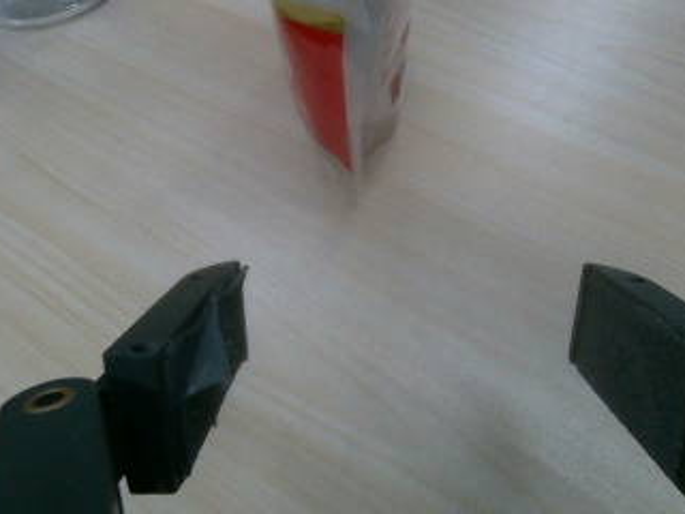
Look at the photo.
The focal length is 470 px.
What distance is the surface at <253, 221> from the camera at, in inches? Around 6.6 in
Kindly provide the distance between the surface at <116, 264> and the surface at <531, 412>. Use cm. Around 14.2 cm
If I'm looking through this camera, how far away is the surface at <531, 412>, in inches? Around 5.0 in
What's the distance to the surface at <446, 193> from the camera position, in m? Around 0.166 m
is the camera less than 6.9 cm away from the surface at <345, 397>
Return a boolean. False
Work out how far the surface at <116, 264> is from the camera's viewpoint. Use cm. Around 16.5 cm
